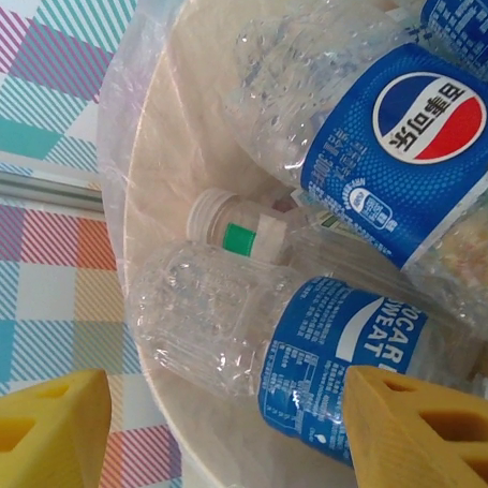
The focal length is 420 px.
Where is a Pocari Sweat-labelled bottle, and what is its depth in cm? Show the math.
Location: (246, 327)
Endpoints: (266, 422), (329, 278)
Size in the image = sqrt((329 - 266)^2 + (422 - 278)^2) = 157 px
Real size: about 5.9 cm
Depth = focal length * real size / size in the image = 420 * 5.9 / 157 = 15.8 cm
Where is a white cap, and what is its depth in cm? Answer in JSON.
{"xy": [209, 203], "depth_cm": 25.2}
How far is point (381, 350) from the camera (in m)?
0.14
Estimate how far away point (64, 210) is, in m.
0.71
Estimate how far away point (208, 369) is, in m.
0.18
